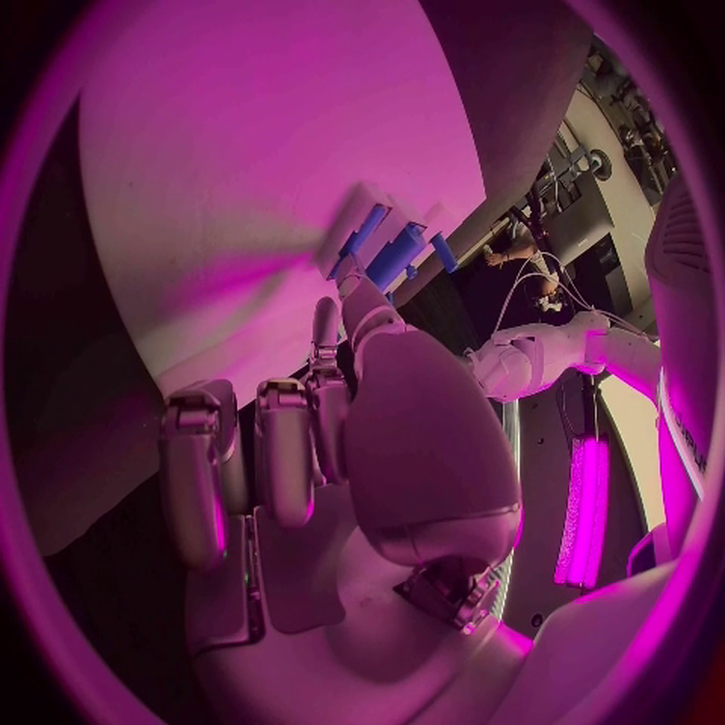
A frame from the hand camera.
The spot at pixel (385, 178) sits 0.096 m from the camera.
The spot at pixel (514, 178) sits 0.238 m from the camera.
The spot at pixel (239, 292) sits 0.097 m from the camera.
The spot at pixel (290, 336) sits 0.206 m from the camera.
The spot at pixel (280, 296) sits 0.131 m from the camera.
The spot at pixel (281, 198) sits 0.069 m from the camera.
